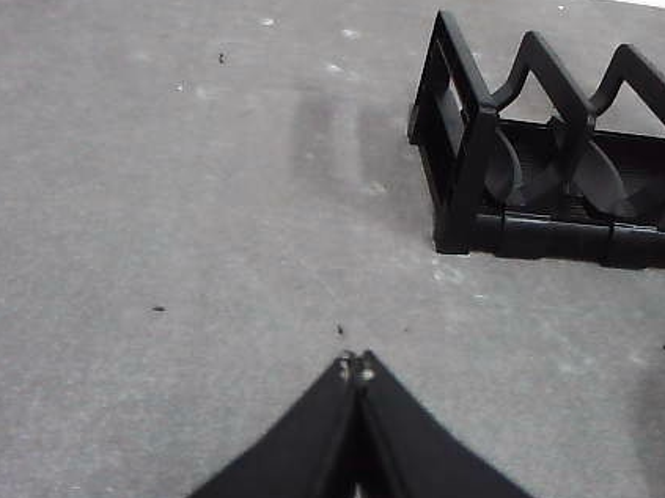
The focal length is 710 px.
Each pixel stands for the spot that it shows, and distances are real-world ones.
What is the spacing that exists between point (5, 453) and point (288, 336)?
4.15 inches

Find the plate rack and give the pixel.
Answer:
(580,176)

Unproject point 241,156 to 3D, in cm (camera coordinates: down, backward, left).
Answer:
(-5.0, -38.3, 4.9)

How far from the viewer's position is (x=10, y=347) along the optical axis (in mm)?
261

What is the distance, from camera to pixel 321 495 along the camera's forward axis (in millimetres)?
89

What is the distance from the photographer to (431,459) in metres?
0.090

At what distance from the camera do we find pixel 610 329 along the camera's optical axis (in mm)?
317

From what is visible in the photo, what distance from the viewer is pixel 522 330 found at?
308 millimetres

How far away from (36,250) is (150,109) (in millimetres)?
132

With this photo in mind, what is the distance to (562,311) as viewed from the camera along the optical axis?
0.322 m

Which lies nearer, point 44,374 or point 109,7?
point 44,374

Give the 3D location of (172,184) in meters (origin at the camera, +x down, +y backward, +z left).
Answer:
(-0.032, -0.353, 0.079)

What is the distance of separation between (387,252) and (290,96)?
0.153m

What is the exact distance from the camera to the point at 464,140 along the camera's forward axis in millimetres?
316

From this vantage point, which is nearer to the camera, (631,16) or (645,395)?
(645,395)

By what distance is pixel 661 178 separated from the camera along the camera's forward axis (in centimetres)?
36.0

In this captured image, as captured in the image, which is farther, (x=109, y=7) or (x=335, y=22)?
(x=335, y=22)

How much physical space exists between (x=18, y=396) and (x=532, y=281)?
222 millimetres
